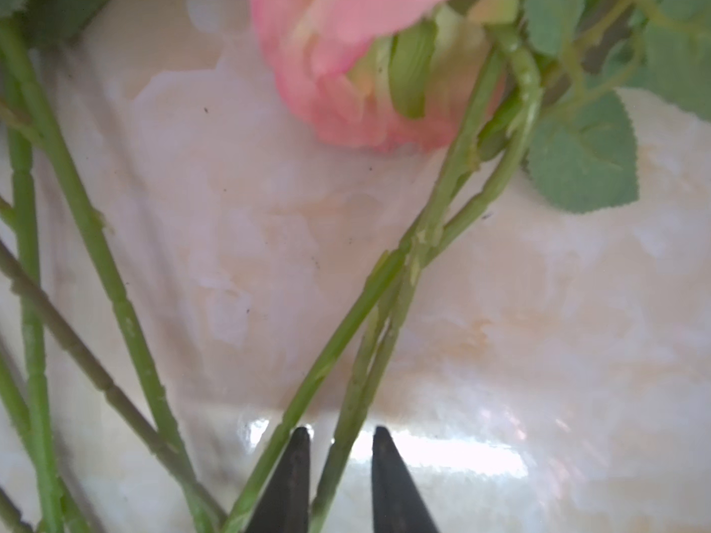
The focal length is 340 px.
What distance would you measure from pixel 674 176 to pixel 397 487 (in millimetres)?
106

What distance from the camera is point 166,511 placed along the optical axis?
0.379ft

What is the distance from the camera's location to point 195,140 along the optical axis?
95 millimetres

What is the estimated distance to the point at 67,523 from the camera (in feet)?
0.369

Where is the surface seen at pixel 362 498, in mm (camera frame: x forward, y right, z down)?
(114, 2, 71)

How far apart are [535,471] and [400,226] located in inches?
3.36

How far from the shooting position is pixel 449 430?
0.361 feet

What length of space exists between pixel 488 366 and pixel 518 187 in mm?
51

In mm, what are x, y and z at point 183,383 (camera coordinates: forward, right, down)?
(107, -56, 35)

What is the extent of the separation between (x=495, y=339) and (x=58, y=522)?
15.1 cm

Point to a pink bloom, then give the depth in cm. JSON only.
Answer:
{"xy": [339, 31], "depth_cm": 5.5}

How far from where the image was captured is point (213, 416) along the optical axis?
109 mm

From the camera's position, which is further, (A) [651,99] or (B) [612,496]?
(B) [612,496]

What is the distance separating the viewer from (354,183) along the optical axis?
0.318 ft

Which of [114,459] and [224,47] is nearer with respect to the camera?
[224,47]

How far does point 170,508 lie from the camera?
115 mm

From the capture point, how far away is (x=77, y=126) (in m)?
0.094

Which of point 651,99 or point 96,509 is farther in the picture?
point 96,509
